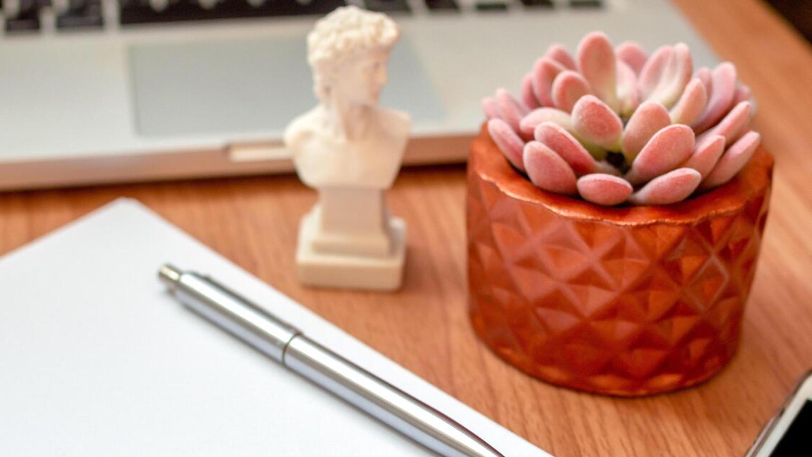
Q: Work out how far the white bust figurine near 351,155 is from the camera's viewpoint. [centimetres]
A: about 44.7 cm
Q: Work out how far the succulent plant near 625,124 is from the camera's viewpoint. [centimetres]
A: about 42.7 cm
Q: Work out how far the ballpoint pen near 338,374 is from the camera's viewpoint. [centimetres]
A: about 42.2 cm
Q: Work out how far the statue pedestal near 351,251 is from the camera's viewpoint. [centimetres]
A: about 47.6 cm
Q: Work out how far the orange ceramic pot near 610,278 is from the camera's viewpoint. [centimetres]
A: about 41.0 cm
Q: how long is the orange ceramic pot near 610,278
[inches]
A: about 3.1 in
